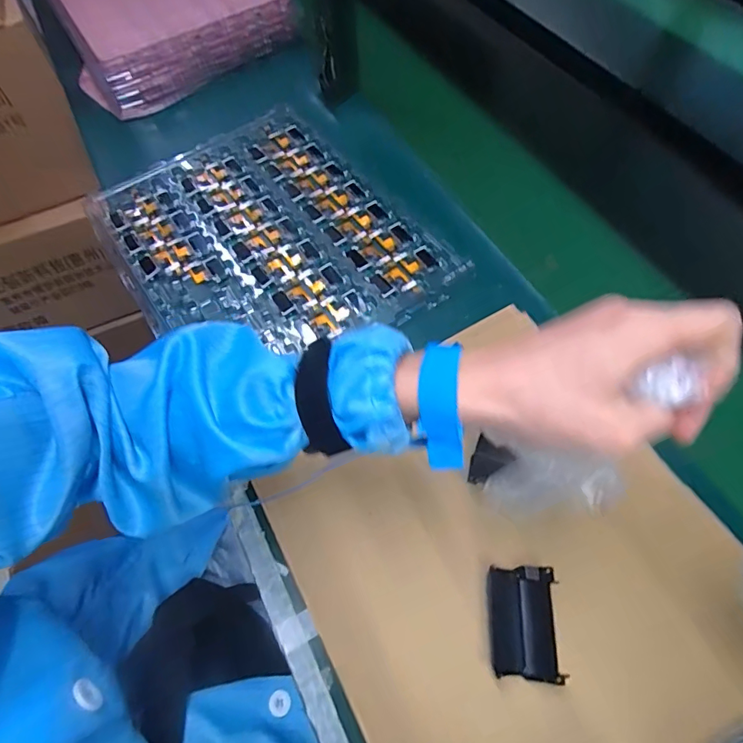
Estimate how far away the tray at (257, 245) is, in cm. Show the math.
Edges: (154, 334), (403, 210)
Actual size ~ 31.3 cm
Size in the image = sqrt((403 - 154)**2 + (334 - 210)**2) = 278 px
Focal length ~ 470 px
Depth = focal length * actual size / size in the image = 470 * 31.3 / 278 = 52.9 cm
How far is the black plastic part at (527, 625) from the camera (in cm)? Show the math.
Edges: (520, 566), (530, 680)
Actual size ~ 8.1 cm
Size in the image = sqrt((530 - 520)**2 + (680 - 566)**2) = 114 px
Depth = focal length * actual size / size in the image = 470 * 8.1 / 114 = 33.4 cm
